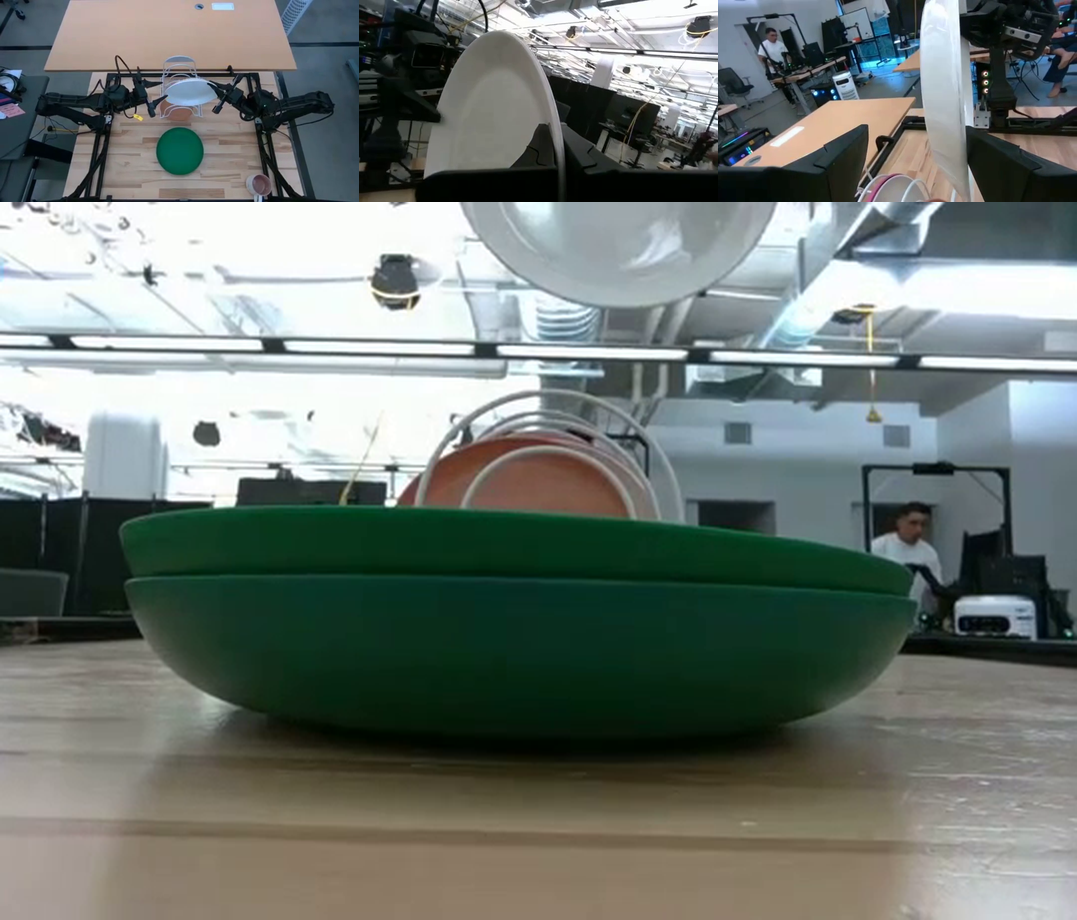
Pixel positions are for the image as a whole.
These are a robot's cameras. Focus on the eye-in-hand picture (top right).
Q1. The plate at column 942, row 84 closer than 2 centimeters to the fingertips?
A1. no

